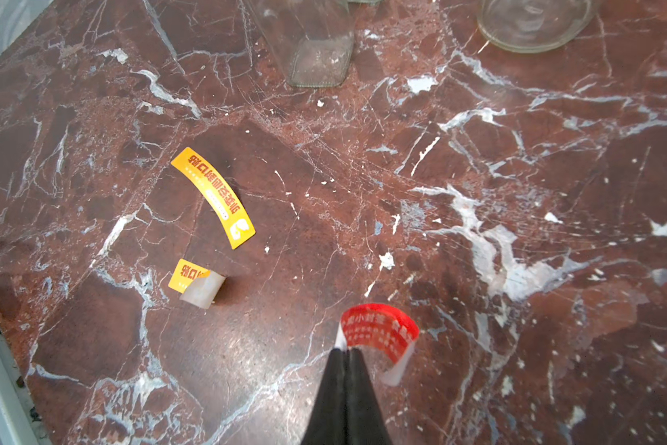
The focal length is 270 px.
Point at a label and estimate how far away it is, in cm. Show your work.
Location: (189, 163)
Endpoints: (183, 150), (247, 239)
Size in the image = √((247 - 183)² + (239 - 150)²) = 110 px
True size ≈ 7.4 cm
Depth = focal length · true size / size in the image = 270 · 7.4 / 110 = 18.2 cm
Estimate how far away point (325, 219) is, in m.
0.187
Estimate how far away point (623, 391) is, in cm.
12.5
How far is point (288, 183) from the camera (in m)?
0.203
